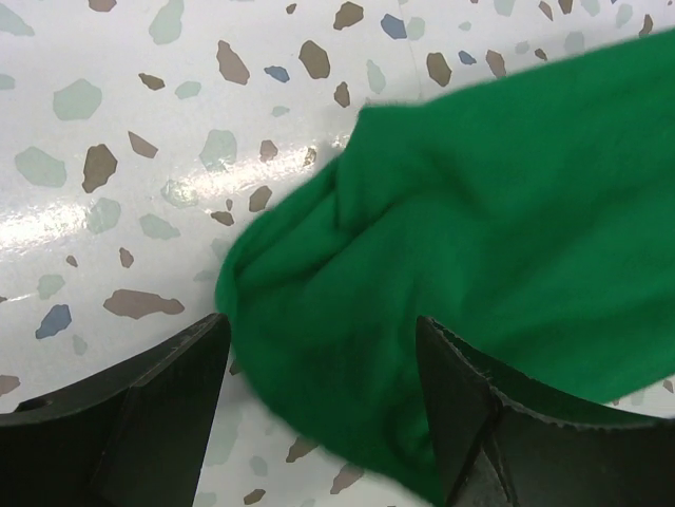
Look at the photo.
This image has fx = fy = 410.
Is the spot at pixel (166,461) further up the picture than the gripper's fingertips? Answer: no
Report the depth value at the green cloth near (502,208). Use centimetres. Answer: 19.9 cm
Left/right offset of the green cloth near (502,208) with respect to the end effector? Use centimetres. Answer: 8.6 cm to the right
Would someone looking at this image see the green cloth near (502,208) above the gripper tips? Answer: yes
